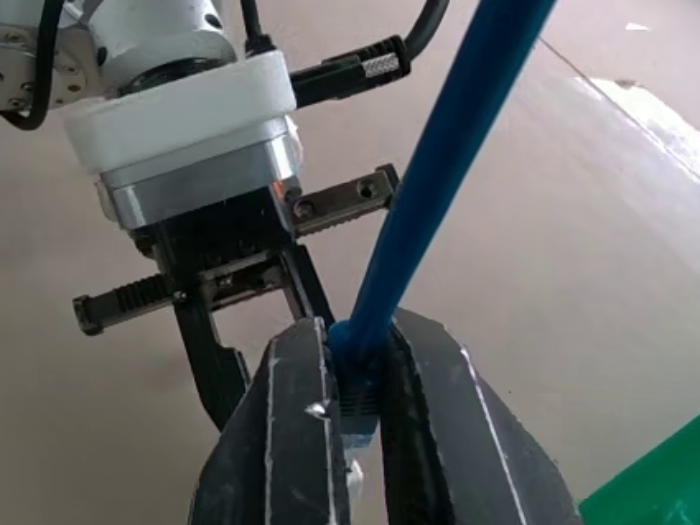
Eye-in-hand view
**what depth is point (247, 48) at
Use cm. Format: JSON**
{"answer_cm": 18.5}

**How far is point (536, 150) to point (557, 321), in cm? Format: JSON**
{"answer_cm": 10.0}

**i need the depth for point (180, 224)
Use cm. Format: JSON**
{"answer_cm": 16.8}

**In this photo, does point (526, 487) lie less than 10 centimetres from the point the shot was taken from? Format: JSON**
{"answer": true}

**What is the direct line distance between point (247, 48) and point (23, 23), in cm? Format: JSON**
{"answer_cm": 8.1}

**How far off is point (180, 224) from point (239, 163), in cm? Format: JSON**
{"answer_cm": 2.3}

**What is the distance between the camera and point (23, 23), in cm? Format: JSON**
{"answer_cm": 20.2}

